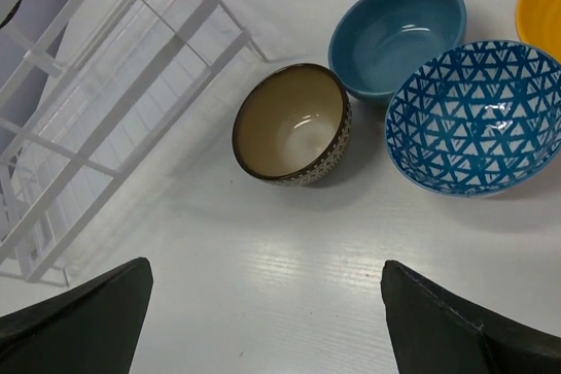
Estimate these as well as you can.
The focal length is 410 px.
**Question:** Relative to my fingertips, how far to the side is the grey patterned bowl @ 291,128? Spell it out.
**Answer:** seventeen millimetres to the right

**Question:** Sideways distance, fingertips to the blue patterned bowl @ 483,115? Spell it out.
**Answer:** one hundred sixty-four millimetres to the right

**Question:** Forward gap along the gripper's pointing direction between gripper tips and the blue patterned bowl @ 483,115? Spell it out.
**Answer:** one hundred eighty-three millimetres

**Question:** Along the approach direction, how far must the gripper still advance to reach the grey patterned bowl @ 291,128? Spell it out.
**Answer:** two hundred forty-six millimetres

